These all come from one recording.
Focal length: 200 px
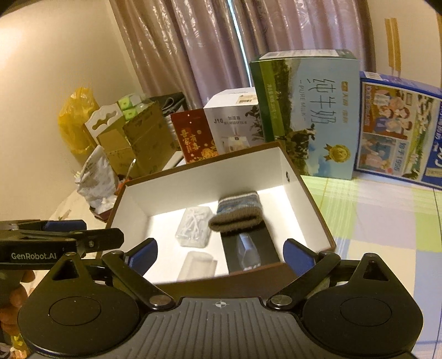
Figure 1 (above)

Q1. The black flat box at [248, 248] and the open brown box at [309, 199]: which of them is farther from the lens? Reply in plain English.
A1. When the black flat box at [248, 248] and the open brown box at [309, 199] are compared by camera distance, the farther is the black flat box.

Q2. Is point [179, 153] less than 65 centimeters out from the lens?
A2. No.

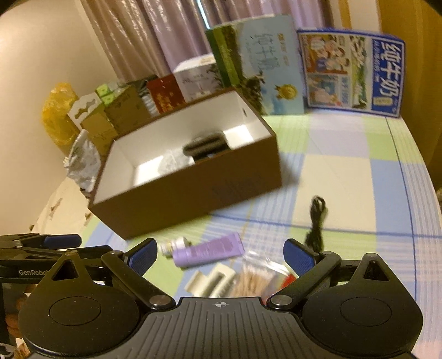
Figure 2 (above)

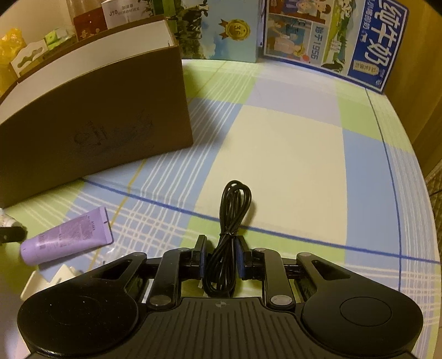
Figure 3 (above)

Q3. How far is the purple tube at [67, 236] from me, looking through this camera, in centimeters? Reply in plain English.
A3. In camera coordinates, the purple tube at [67, 236] has a depth of 16 centimeters.

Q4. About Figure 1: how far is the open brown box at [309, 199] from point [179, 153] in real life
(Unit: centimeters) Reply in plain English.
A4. The vector from point [179, 153] to the open brown box at [309, 199] has a length of 127 centimeters.

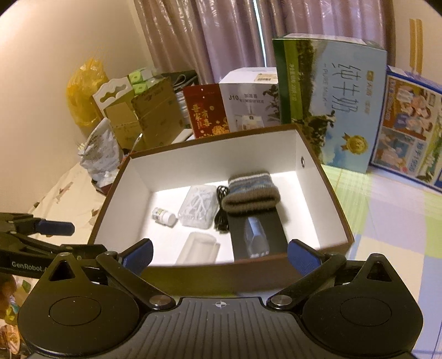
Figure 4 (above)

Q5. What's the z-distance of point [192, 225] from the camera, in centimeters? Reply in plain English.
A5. Point [192, 225] appears at a camera distance of 38 centimeters.

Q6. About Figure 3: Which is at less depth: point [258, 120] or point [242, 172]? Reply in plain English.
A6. Of the two, point [258, 120] and point [242, 172], the one nearest the camera is point [242, 172].

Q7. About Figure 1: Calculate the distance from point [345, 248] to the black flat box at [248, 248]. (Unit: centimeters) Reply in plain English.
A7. The real-world distance between point [345, 248] and the black flat box at [248, 248] is approximately 18 centimeters.

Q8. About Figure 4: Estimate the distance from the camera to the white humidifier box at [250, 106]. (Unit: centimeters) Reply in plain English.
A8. The white humidifier box at [250, 106] is at a depth of 42 centimeters.

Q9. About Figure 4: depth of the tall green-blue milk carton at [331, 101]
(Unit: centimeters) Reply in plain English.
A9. From where the picture was taken, the tall green-blue milk carton at [331, 101] is about 31 centimeters away.

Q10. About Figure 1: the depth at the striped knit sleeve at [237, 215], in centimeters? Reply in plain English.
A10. The photo places the striped knit sleeve at [237, 215] at a depth of 33 centimeters.

